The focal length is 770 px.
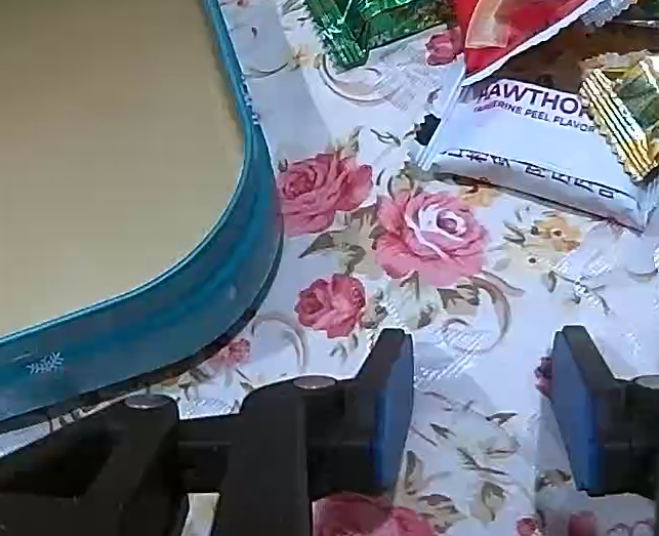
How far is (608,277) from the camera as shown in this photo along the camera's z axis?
6.78 inches

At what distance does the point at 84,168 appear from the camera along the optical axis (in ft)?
0.72

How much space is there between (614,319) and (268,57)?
0.434ft

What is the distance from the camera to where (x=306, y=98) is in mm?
219

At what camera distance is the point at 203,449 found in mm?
100

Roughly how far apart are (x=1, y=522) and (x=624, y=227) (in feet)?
0.51

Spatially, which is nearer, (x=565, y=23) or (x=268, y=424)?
(x=268, y=424)

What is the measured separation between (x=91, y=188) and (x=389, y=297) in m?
0.10

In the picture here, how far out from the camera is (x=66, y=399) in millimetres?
175

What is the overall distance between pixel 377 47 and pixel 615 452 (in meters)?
0.16

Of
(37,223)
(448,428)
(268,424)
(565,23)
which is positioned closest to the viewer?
(268,424)

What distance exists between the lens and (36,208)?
0.21 meters

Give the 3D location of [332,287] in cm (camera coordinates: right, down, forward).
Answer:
(0.1, 0.5, 18.5)

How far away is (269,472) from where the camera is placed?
0.08 meters

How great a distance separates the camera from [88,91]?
0.24 m

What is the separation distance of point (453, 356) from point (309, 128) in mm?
80

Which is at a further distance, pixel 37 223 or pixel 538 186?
pixel 37 223

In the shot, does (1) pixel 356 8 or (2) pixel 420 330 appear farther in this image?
(1) pixel 356 8

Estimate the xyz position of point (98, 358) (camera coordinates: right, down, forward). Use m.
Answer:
(-0.051, 0.020, 0.162)

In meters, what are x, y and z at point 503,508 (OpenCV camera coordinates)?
(0.034, 0.050, 0.148)

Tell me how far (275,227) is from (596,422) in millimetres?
102

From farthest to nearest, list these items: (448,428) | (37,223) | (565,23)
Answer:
(37,223) → (565,23) → (448,428)

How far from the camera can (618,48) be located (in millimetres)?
193
